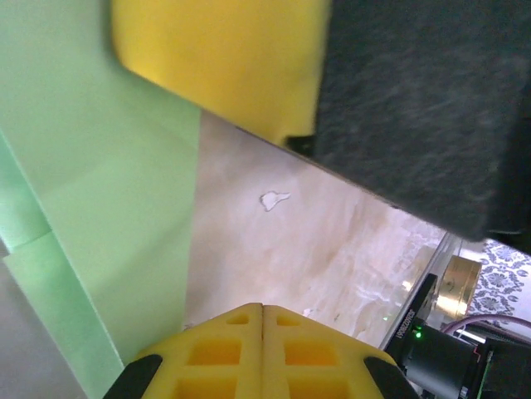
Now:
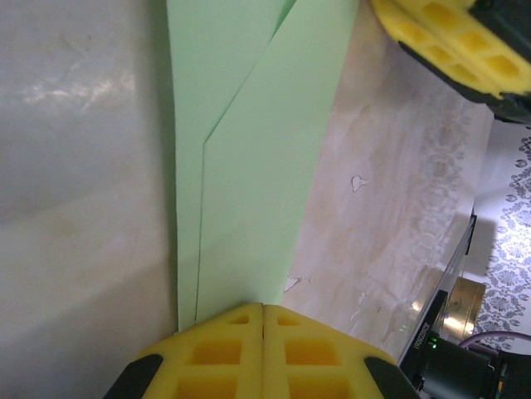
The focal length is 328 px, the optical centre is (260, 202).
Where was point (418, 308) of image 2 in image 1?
[399, 298]
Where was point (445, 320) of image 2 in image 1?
[437, 302]
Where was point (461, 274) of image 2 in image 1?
[457, 252]
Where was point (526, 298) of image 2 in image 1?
[525, 274]
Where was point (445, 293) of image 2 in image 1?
[435, 277]
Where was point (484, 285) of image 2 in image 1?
[480, 263]
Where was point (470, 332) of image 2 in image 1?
[462, 312]
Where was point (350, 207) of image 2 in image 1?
[264, 228]
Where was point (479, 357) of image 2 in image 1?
[466, 344]
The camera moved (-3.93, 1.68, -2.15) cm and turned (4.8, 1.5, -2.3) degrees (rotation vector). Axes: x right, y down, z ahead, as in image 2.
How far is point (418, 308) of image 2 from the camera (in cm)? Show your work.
In image 1: (399, 298)
Lens distortion: small
Without the rotation = (399, 298) rotated by (-4.8, -1.5, 2.3) degrees = (388, 333)
Shift in x = 388 - 418 = -30 px
Pixels from centre = 388 - 260 = 128 px
Depth = (focal length · move right - pixels from centre · move ahead) / shift = (328 · (-3.93) - 128 · (-2.15)) / (-30) = (-1289.04 - (-275.2)) / (-30) = -1013.84 / (-30) = 33.8 cm
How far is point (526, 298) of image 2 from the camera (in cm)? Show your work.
In image 1: (525, 274)
Lens distortion: small
Without the rotation = (525, 274) rotated by (-4.8, -1.5, 2.3) degrees = (513, 312)
Shift in y = 312 - 298 = 14 px
Pixels from centre = 312 - 202 = 110 px
Depth = (focal length · move down - pixels from centre · move ahead) / shift = (328 · 1.68 - 110 · (-2.15)) / 14 = (551.04 - (-236.5)) / 14 = 787.54 / 14 = 56.3 cm
